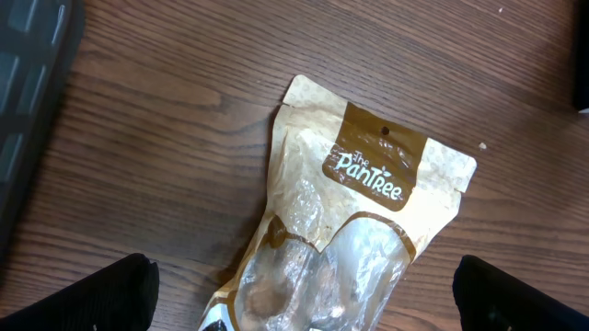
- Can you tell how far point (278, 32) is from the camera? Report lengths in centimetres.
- 21.2 centimetres
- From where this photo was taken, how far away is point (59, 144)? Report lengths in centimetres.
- 19.5 centimetres
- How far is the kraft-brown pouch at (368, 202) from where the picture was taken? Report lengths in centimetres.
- 21.3 centimetres
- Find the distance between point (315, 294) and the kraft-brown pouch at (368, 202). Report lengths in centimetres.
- 7.4 centimetres
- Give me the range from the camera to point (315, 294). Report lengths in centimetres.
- 20.4 centimetres
